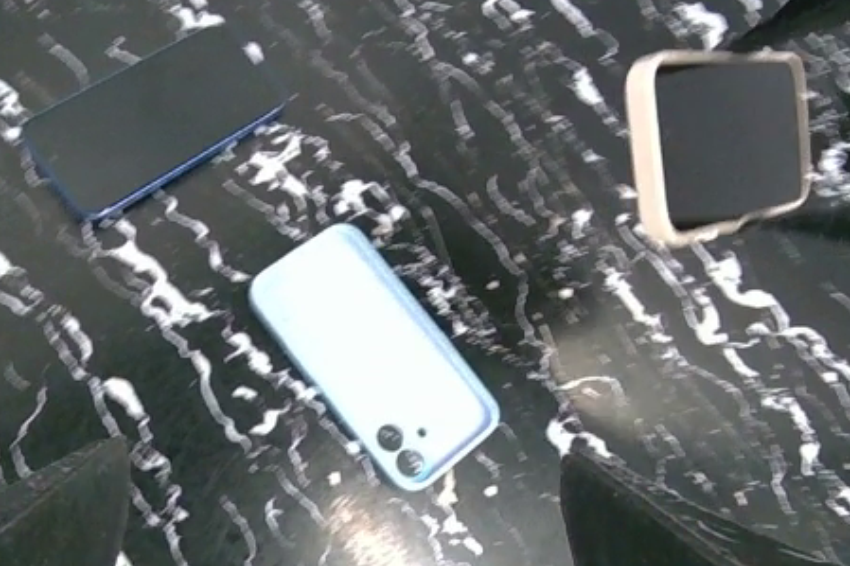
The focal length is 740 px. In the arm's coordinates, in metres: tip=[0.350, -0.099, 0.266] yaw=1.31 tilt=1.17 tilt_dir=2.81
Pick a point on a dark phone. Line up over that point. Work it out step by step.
Dark phone: pixel (729, 127)
Where the gripper would land: (264, 547)
Error right in the image ≈ 0.185 m
Error up in the image ≈ 0.175 m
Image right, in the arm's axes = (cos(yaw), sin(yaw)) = (cos(1.31), sin(1.31)) = (0.258, 0.966)
Image up, in the arm's axes = (-sin(yaw), cos(yaw)) = (-0.966, 0.258)
Move = error right × image right + error up × image up = 0.185 × (0.258, 0.966) + 0.175 × (-0.966, 0.258) = (-0.121, 0.224) m
New position = tip + move = (0.350, -0.099) + (-0.121, 0.224) = (0.229, 0.125) m
Distance to move = √((-0.121)² + 0.224²) = 0.255 m
Lined up already (within 0.02 m)? 0.255 ≥ 0.02, so no
